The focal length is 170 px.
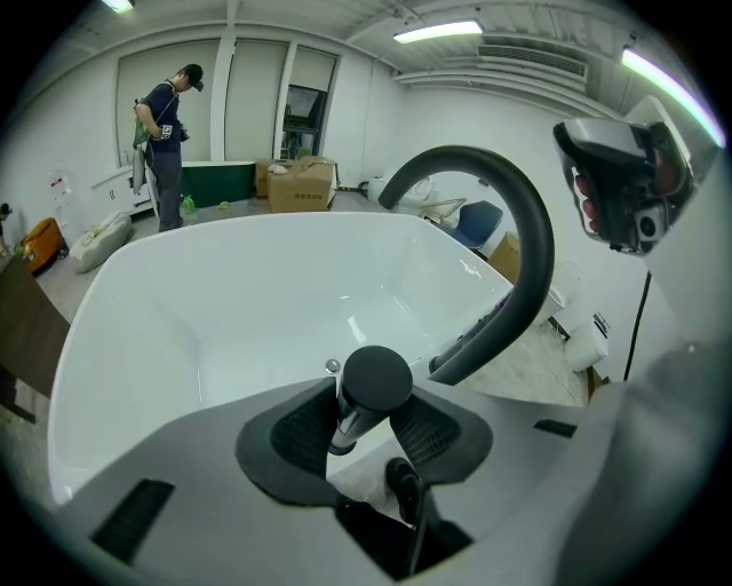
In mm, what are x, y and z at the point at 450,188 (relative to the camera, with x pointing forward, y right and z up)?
(2397, 1484, 1764)

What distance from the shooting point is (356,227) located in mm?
795

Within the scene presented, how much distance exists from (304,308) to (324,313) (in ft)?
0.355

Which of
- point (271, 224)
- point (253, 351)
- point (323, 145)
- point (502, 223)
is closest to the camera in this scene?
point (271, 224)

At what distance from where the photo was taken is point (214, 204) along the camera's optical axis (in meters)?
1.749

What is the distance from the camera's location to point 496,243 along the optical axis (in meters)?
2.097

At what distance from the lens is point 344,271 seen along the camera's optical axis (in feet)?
2.965

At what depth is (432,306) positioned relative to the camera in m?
0.939

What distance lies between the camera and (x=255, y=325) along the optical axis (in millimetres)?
743

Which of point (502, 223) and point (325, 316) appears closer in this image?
point (325, 316)

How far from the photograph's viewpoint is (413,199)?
8.129 feet

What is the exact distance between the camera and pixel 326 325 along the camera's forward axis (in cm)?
87.4

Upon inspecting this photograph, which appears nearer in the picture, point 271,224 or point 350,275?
point 271,224

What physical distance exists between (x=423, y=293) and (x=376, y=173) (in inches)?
140.09

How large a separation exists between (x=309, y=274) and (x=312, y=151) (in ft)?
10.384

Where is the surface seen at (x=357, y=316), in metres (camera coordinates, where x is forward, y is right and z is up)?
(0.954, -0.017, -0.122)

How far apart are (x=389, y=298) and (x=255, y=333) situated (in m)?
0.805

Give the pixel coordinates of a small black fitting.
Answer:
(400, 475)
